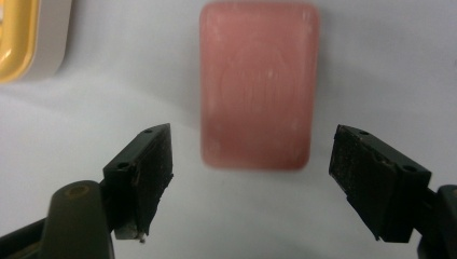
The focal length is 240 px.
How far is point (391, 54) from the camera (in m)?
0.124
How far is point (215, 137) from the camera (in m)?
0.110
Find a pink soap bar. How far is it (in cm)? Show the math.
Pixel: (259, 35)
Edge pixels: (201, 85), (314, 85)
Apparent span = 314 - 201 = 113 px
Real span ~ 5.1 cm
Distance = focal length * real span / apparent span = 240 * 5.1 / 113 = 10.8 cm
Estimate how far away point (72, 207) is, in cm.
5.8
